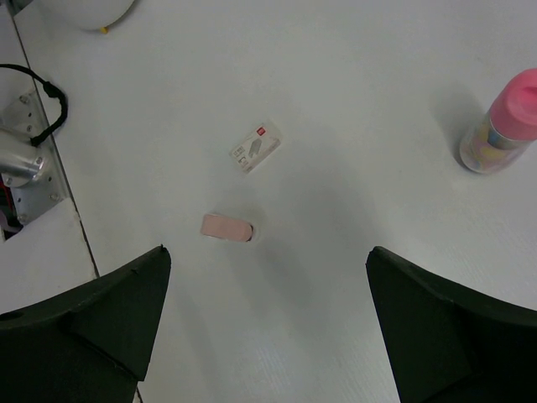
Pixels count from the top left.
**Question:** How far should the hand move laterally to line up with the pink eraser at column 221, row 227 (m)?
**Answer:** Left 0.054 m

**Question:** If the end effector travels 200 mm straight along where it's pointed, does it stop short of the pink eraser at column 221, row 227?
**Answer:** Nope

